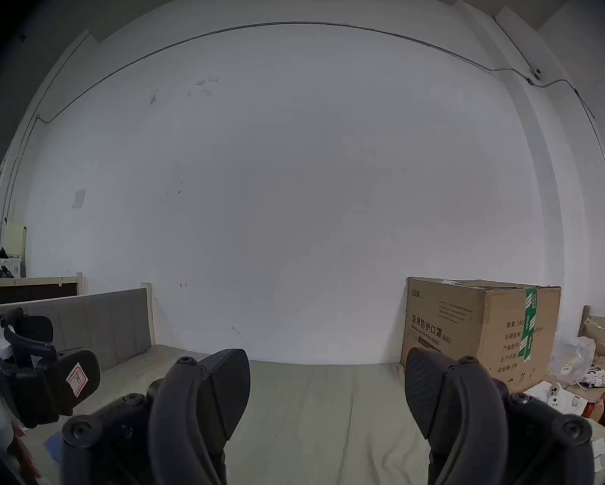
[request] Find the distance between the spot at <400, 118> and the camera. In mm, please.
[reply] Approximately 1138 mm.
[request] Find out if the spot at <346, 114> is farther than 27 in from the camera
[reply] Yep.
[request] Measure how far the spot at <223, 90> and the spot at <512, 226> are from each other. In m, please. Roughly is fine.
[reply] ~2.24 m
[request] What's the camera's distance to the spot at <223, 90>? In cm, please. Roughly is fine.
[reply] 125 cm.
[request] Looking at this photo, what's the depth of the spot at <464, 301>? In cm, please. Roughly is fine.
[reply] 57 cm, roughly.
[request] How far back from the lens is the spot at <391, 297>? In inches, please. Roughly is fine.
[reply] That's 42 in.
